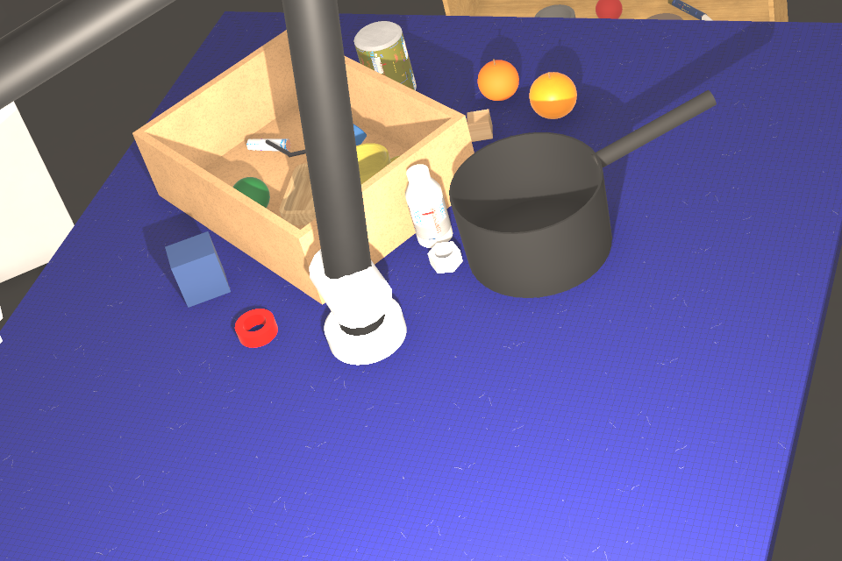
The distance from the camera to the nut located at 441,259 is 2.04 m.
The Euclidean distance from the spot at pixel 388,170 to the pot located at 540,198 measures 0.22 m.
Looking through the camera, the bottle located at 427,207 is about 2.05 m away.
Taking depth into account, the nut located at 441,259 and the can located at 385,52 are 0.40 m apart.
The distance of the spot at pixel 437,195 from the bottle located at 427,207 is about 0.02 m.
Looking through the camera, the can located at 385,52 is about 2.29 m away.
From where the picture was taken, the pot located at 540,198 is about 2.12 m away.
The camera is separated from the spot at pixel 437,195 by 2.05 m.
